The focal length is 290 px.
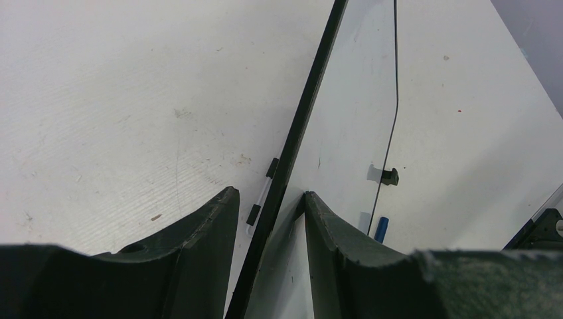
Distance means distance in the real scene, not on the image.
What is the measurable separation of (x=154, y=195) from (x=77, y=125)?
0.117m

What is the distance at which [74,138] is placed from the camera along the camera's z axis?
32.3cm

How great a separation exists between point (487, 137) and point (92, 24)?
24.78 inches

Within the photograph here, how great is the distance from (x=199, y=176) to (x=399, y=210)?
11.56 inches

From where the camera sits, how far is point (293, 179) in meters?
0.133

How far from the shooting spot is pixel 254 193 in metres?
0.372

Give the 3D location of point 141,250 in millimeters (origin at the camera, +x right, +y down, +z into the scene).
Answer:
(-34, 22, 71)

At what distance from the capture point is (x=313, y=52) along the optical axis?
0.429 m

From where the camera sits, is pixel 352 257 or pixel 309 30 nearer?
pixel 352 257

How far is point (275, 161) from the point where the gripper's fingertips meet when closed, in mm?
236

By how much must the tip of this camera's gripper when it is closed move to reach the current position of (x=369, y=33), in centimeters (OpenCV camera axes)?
(7.3, -11.5, 6.6)

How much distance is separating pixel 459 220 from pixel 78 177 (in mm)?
539

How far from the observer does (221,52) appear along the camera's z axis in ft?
1.273

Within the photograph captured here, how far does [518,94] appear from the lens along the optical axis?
543 mm

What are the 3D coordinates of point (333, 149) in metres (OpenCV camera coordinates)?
(0.034, -0.009, 0.184)

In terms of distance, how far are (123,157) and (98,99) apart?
76mm

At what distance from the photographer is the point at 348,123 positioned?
0.204 m

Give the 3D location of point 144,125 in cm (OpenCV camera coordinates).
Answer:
(-16.4, -4.6, 34.7)

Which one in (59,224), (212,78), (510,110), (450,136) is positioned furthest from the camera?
(510,110)

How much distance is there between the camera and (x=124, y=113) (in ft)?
1.122

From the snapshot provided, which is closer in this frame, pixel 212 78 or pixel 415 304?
pixel 415 304

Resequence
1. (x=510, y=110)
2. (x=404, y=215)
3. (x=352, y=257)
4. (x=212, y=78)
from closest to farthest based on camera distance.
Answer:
1. (x=352, y=257)
2. (x=212, y=78)
3. (x=404, y=215)
4. (x=510, y=110)

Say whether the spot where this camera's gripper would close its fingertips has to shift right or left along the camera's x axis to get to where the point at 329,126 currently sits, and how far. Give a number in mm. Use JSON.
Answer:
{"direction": "right", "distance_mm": 34}

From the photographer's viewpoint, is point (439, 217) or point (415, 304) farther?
point (439, 217)

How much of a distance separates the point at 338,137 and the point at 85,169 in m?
0.292

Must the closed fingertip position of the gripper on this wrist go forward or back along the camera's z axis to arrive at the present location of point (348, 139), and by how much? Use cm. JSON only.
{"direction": "forward", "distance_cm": 6.6}

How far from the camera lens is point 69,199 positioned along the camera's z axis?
0.313m
